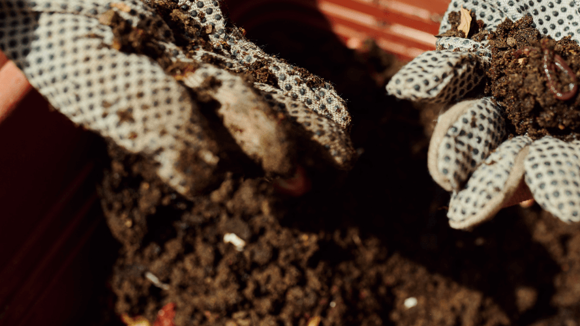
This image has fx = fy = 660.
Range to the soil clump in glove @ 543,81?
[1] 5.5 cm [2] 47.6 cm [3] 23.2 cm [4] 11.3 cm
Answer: 3
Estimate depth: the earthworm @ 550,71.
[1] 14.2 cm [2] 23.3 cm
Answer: 2
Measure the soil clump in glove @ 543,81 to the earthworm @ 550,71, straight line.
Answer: 0.5 cm
